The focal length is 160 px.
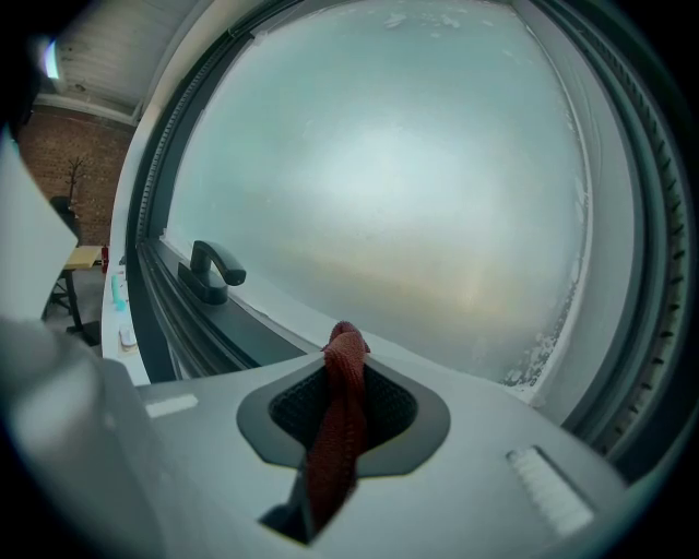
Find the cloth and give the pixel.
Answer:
(336,438)

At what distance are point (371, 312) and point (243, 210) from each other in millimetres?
184

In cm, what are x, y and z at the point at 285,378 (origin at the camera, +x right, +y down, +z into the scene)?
(-3.0, 4.9, 6.7)

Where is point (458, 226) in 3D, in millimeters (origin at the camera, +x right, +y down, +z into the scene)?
(75, -33, 100)

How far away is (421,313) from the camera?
0.367 feet

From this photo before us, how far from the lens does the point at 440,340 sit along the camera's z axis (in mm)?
107

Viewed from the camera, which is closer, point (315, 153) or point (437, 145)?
point (437, 145)

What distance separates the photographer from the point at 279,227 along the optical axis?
0.150m

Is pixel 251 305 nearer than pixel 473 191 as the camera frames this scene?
No

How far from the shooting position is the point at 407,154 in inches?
4.25

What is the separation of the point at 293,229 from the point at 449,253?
0.130m

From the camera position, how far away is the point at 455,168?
9.7cm

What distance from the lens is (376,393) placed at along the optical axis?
76 mm

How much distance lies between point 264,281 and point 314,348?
8.4 centimetres

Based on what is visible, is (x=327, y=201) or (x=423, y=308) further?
(x=327, y=201)

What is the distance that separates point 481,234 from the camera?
0.312 ft

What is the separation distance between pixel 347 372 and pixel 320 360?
0.017 m

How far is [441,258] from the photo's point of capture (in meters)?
0.106
